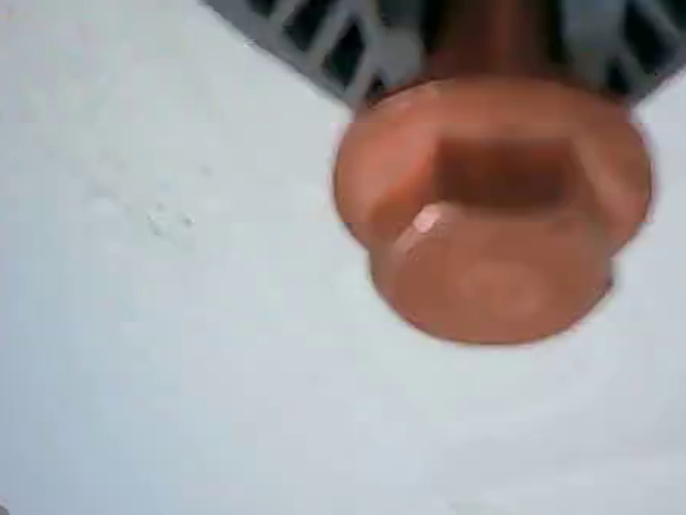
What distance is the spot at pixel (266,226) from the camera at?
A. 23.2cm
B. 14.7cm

A

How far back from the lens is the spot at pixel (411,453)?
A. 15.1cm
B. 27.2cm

B

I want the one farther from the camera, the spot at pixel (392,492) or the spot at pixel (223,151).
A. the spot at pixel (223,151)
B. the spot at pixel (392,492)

B

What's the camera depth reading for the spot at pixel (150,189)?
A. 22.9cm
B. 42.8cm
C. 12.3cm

A

